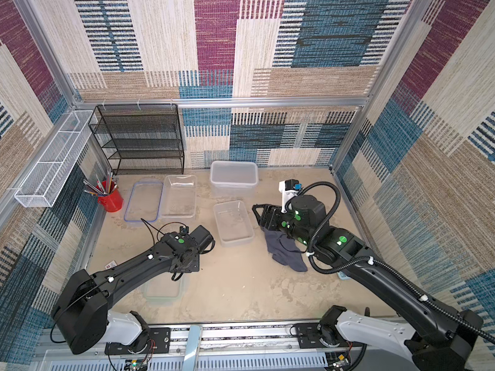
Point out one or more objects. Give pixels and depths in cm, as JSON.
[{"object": "blue-rimmed clear lid", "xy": [144, 201], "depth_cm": 111.4}, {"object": "blue-rimmed clear lunch box", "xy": [178, 194], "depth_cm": 113.4}, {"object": "clear middle lunch box base", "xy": [234, 226], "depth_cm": 101.3}, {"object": "red pencil cup", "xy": [112, 202], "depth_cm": 103.0}, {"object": "clear far lunch box", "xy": [229, 178], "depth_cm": 105.1}, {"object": "aluminium front rail frame", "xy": [244, 346], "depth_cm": 74.2}]
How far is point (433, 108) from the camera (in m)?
0.695
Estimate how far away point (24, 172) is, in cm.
69.2
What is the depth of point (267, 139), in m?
1.136
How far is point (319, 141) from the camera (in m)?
1.143
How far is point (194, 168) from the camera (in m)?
1.262
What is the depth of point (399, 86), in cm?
82.6
